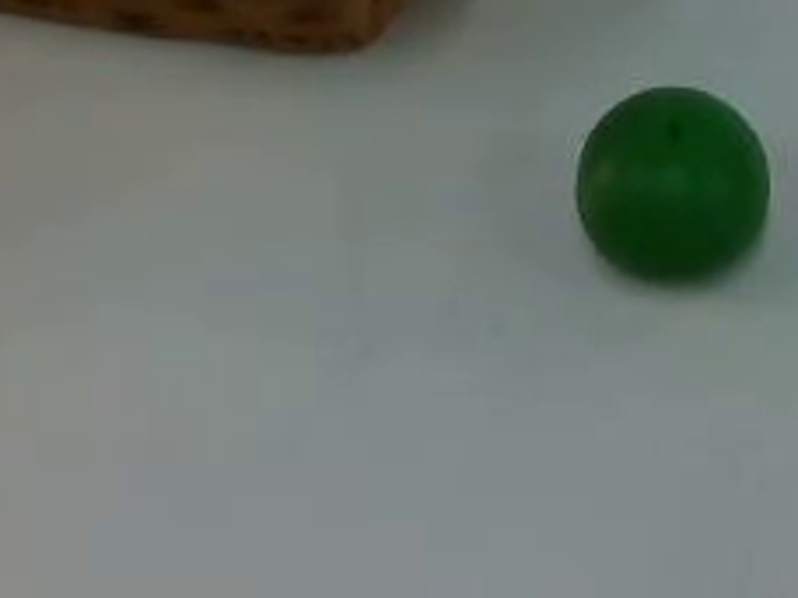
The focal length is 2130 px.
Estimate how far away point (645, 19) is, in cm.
53.4
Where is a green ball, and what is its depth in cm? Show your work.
Position in the image: (670, 183)
Opposite edges: (672, 89), (672, 281)
Span in the image = 281 - 89 = 192 px
Physical span ≈ 4.2 cm
Depth = focal length * physical span / span in the image = 2130 * 4.2 / 192 = 46.6 cm
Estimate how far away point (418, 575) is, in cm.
43.4
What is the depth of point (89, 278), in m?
0.491
